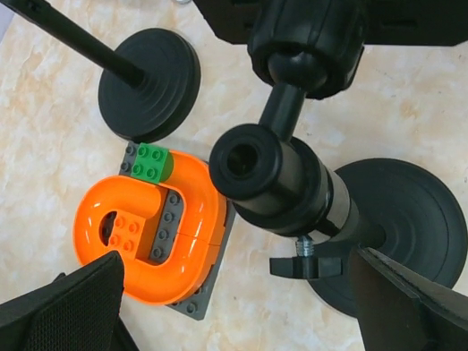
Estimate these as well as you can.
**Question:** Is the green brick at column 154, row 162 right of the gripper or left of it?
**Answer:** It's left for the green brick at column 154, row 162.

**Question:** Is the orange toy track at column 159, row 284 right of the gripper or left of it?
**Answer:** It's left for the orange toy track at column 159, row 284.

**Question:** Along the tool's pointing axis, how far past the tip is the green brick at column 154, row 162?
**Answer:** Something like 16.0 cm.

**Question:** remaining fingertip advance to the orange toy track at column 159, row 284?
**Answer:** Estimated 7.3 cm.

